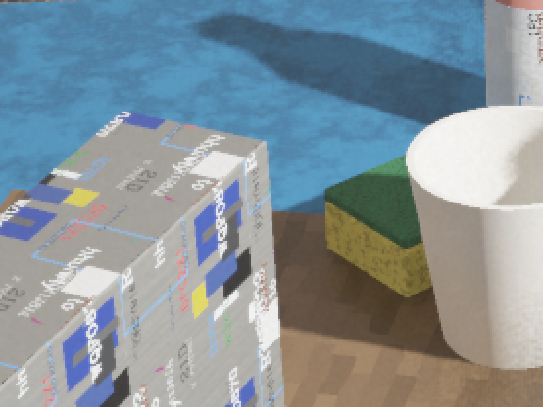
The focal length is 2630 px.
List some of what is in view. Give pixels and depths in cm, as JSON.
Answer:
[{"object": "cup", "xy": [514, 255], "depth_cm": 109.9}, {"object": "bottle", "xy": [542, 2], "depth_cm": 125.6}]

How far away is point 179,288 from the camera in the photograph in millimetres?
884

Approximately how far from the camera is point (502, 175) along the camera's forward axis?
1.170 m

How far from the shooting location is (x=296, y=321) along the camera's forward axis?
1182mm

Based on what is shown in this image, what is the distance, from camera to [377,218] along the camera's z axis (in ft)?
3.912

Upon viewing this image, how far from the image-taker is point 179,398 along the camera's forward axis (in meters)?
0.900
